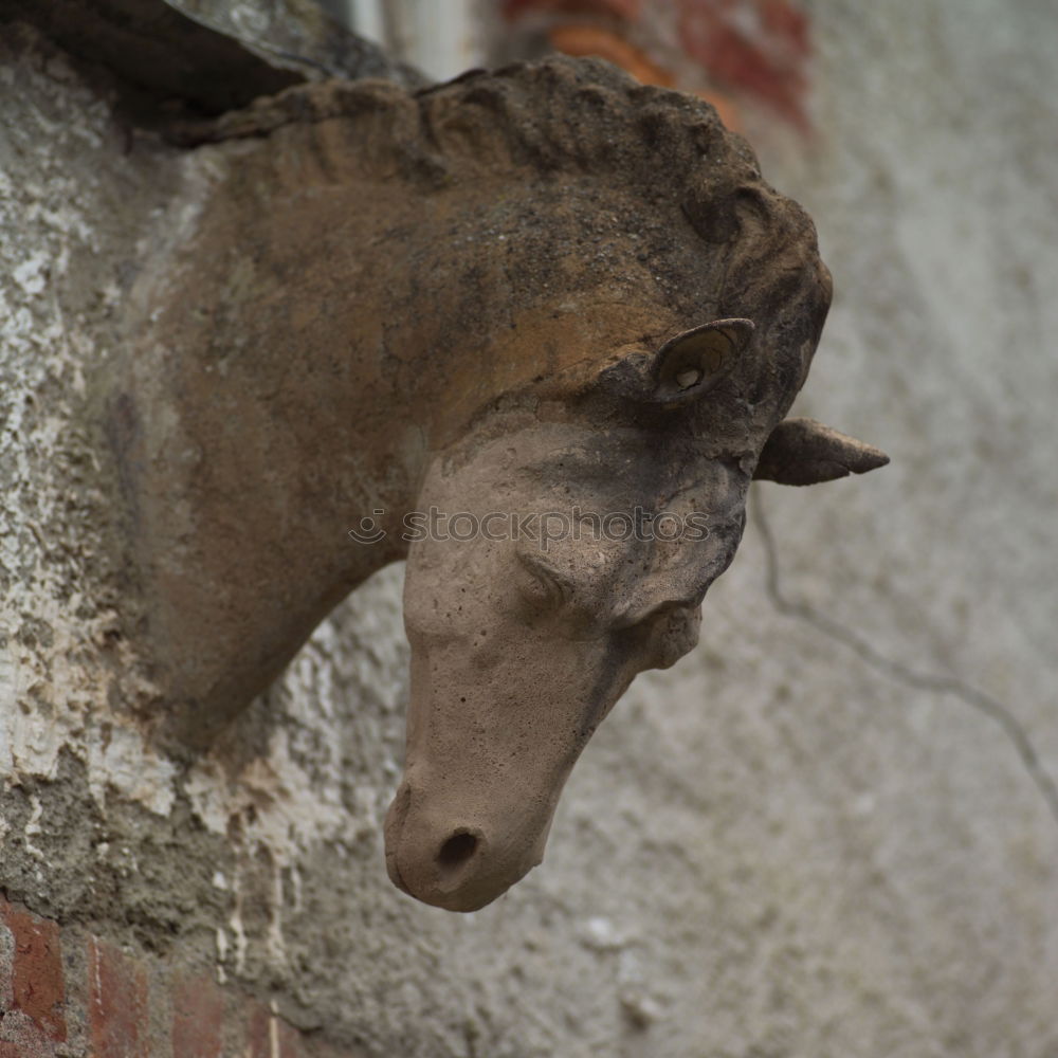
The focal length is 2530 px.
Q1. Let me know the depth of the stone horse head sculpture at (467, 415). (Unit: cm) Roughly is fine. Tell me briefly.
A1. 144cm or so.

